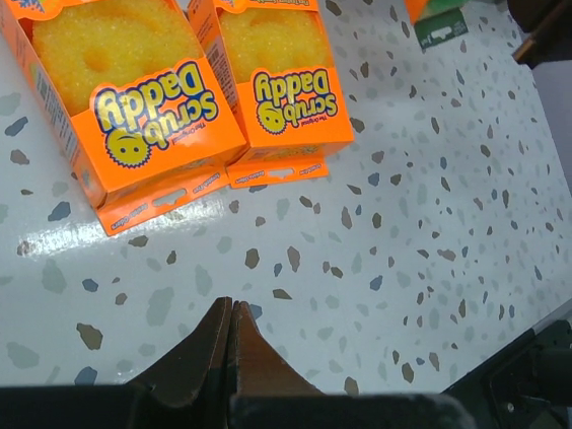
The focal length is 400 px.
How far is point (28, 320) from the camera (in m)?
0.226
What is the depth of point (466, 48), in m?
0.524
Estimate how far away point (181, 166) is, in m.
0.248
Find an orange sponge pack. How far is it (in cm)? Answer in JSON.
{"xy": [116, 66], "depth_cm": 23.3}
